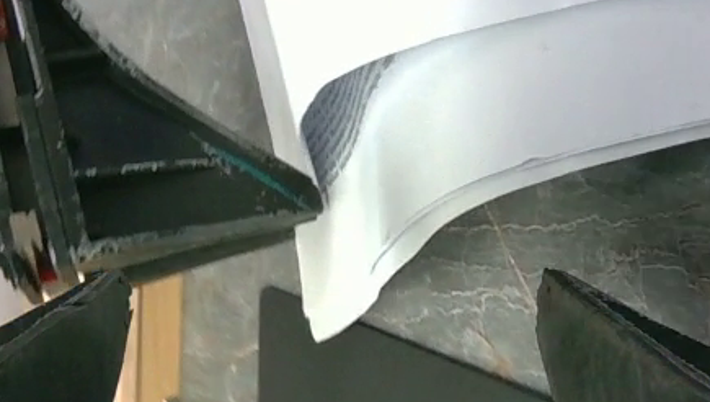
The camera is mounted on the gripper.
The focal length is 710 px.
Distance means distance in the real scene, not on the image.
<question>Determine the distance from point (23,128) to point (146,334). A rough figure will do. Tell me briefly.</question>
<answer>Roughly 19cm.</answer>
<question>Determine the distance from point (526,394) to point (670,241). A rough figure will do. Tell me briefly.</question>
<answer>Roughly 6cm.</answer>
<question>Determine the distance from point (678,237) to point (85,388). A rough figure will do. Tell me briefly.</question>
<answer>Roughly 12cm.</answer>
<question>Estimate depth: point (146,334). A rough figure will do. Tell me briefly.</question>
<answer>36cm or so.</answer>
